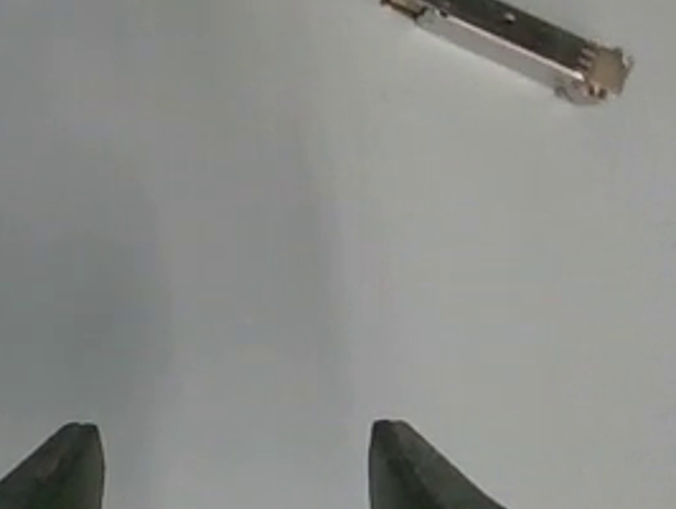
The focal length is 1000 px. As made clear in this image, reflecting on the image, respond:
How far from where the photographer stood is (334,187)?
0.222 m

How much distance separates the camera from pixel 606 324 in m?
0.236

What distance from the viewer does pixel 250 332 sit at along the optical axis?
8.61 inches

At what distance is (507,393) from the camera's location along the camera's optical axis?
0.232 meters

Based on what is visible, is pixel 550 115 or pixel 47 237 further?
pixel 550 115

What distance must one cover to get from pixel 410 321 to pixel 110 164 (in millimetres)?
75

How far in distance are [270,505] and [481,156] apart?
0.300 ft

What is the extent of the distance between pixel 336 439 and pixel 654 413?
7.7 cm

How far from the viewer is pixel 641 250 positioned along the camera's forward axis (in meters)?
0.237

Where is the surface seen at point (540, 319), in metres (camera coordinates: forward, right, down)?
(0.233, 0.046, 0.015)

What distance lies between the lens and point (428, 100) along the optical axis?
225 millimetres

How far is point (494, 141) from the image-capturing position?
0.229 m

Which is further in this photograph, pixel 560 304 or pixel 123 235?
pixel 560 304

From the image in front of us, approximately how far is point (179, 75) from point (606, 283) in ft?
0.355

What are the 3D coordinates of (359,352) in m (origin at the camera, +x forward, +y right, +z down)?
(0.224, 0.005, 0.022)

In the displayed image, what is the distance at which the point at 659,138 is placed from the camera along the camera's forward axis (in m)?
0.237

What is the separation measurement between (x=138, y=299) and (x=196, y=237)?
0.060 feet

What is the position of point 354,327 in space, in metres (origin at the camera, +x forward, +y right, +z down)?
(0.224, 0.003, 0.016)

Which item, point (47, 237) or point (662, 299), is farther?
point (662, 299)

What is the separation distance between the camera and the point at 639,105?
235 mm

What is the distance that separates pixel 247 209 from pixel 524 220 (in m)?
0.063
